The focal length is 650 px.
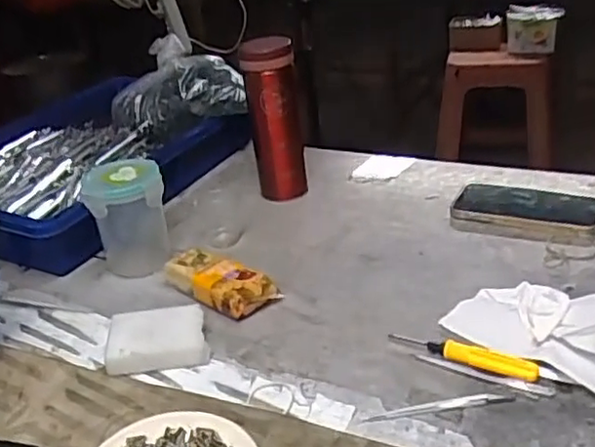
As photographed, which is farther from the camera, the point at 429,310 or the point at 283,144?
the point at 283,144

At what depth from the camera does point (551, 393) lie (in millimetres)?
467

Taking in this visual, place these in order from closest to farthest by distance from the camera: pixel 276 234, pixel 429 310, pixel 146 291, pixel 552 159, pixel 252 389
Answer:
pixel 252 389 < pixel 429 310 < pixel 146 291 < pixel 276 234 < pixel 552 159

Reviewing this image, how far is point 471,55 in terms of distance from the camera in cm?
170.8

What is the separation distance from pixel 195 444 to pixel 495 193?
17.07 inches

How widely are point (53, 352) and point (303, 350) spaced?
218mm

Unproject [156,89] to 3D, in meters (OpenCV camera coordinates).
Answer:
(-0.183, -0.174, 0.841)

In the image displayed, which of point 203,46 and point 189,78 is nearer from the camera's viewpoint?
point 189,78

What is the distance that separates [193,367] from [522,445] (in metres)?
0.254

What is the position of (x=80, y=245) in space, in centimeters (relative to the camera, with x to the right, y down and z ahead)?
(-22.6, 2.3, 67.5)

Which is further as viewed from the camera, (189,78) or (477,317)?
(189,78)

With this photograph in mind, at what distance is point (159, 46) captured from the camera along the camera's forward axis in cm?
87.5

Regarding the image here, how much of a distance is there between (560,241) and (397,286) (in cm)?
16.8

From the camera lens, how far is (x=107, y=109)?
0.885 m

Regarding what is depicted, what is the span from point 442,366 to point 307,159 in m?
0.409

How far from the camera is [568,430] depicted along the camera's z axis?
1.435 feet

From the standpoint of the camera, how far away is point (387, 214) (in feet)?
2.373

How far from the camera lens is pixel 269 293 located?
0.594m

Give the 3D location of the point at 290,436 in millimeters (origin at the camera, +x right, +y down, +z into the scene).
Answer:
(-5, 148, 459)

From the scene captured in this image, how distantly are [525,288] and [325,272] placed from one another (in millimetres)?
187

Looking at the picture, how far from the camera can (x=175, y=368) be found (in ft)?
1.743

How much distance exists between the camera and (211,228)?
721mm

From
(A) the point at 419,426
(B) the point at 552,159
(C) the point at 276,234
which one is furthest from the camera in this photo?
(B) the point at 552,159
